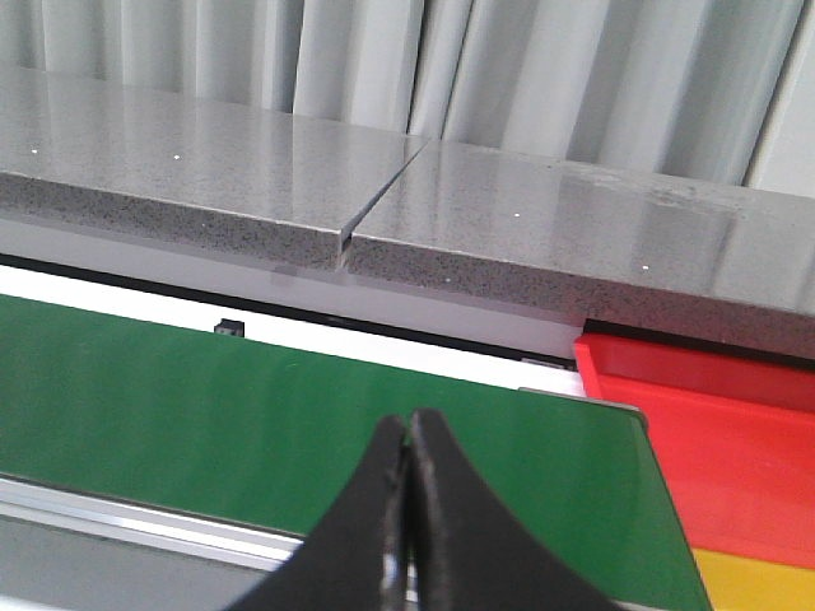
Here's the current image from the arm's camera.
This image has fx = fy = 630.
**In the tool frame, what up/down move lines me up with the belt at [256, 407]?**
Down by 104 millimetres.

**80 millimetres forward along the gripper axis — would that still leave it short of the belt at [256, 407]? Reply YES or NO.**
YES.

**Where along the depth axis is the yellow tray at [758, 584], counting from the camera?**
Around 335 millimetres.

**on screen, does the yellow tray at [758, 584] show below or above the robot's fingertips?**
Below.

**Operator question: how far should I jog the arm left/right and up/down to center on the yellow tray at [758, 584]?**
Right by 184 millimetres, then down by 193 millimetres.

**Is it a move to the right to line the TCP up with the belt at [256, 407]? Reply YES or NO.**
NO.

